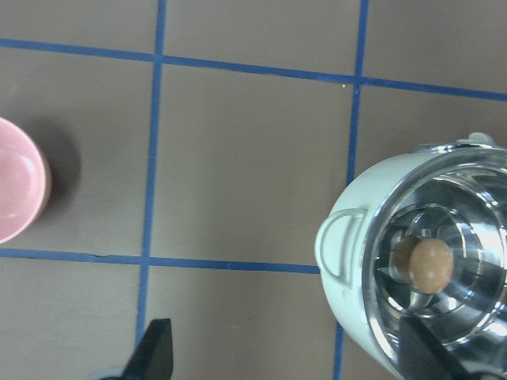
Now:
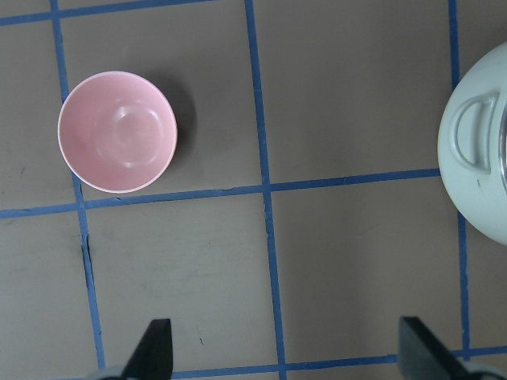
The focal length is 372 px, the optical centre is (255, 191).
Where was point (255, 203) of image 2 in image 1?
[129, 275]
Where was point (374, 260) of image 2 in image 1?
[247, 353]
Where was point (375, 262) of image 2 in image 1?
[248, 355]
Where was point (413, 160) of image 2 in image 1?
[300, 253]
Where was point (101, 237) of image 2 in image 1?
out of view
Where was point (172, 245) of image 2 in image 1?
[28, 309]
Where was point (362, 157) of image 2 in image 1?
[250, 243]
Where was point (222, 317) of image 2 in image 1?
out of view
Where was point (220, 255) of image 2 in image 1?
[81, 327]
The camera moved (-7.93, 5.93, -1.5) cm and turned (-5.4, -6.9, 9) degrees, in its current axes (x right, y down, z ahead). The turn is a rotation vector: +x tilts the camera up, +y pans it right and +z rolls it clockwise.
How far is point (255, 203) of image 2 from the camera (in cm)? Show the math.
Same point in image 1: (129, 275)
Lens distortion: small
Without the rotation = (129, 275) rotated by (5.4, 6.9, -9) degrees = (190, 251)
Parallax in x = 190 - 255 = -65 px
Pixels from centre = 190 - 255 = -65 px
Depth = (focal length * move right - pixels from centre * move ahead) / parallax = (372 * (-7.93) - (-65) * (-1.5)) / (-65) = (-2949.96 - 97.5) / (-65) = -3047.46 / (-65) = 46.9 cm
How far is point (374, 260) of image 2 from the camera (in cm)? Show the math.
Same point in image 1: (247, 353)
Lens distortion: small
Without the rotation = (247, 353) rotated by (5.4, 6.9, -9) degrees = (313, 310)
Parallax in x = 313 - 374 = -61 px
Pixels from centre = 313 - 255 = 58 px
Depth = (focal length * move right - pixels from centre * move ahead) / parallax = (372 * (-7.93) - 58 * (-1.5)) / (-61) = (-2949.96 - (-87)) / (-61) = -2862.96 / (-61) = 46.9 cm
